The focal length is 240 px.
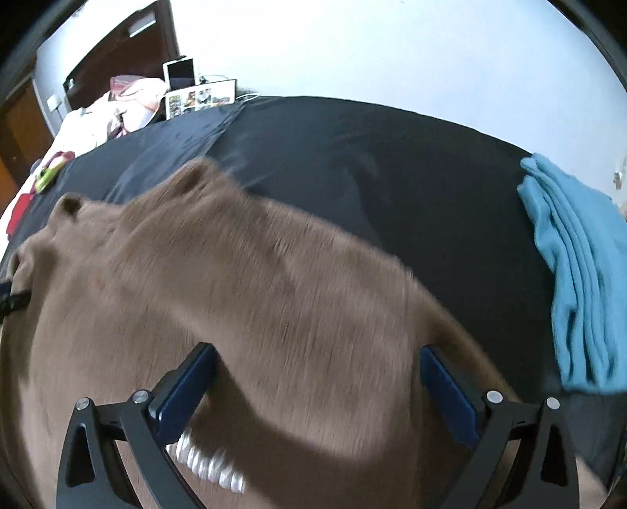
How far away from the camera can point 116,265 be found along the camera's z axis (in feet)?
0.388

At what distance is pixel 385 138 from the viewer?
225 millimetres

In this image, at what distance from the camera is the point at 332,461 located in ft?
0.248

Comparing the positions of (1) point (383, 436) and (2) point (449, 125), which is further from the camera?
(2) point (449, 125)

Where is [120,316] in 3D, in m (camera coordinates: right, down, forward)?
(-0.112, 0.027, 0.103)

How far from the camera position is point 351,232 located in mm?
155

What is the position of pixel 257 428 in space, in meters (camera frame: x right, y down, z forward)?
(-0.024, 0.067, 0.083)

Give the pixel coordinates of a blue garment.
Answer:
[579, 274]

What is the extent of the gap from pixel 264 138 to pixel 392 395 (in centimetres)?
24.3

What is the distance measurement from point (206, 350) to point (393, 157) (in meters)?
0.219

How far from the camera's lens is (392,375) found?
3.71 inches

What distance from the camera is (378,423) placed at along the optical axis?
0.084m

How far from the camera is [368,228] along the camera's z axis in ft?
0.516

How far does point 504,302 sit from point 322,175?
0.171 metres

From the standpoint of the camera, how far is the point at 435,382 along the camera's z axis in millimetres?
84

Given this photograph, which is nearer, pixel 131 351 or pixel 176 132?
pixel 131 351

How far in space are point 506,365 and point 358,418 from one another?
0.107 meters

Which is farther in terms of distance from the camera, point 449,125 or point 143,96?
point 143,96
